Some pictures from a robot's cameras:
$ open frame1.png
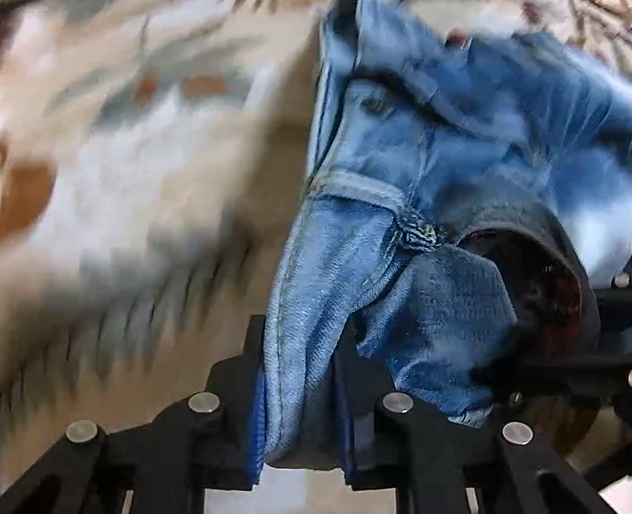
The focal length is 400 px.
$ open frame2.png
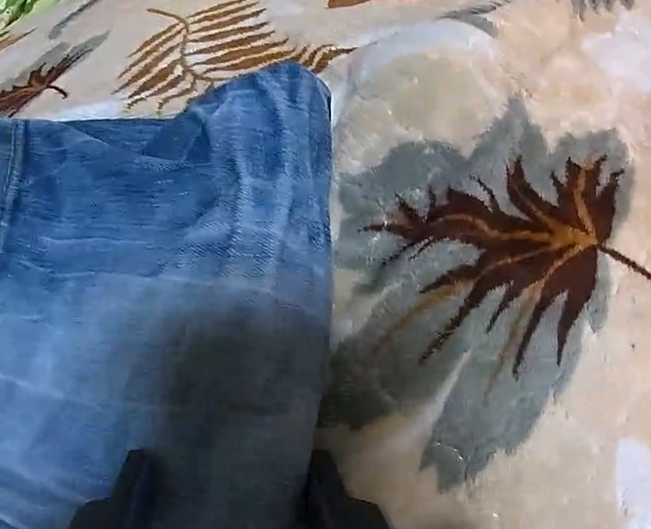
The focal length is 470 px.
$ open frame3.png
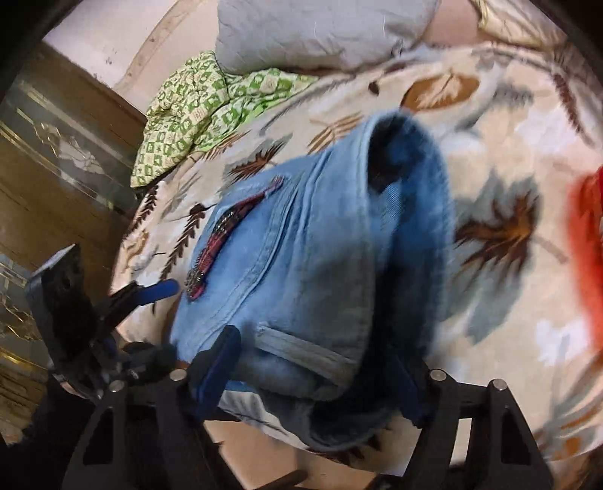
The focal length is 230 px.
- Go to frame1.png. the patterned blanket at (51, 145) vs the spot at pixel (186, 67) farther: spot at pixel (186, 67)
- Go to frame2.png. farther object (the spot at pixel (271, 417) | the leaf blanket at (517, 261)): leaf blanket at (517, 261)
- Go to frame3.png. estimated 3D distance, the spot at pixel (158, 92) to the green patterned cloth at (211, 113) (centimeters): 37.7
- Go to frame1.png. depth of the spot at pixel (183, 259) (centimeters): 19.0
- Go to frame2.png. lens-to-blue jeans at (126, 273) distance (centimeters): 12.9
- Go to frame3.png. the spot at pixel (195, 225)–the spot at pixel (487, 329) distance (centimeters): 40.7
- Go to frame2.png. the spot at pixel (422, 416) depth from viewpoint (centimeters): 11.9
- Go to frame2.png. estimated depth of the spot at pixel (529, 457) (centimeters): 10.9
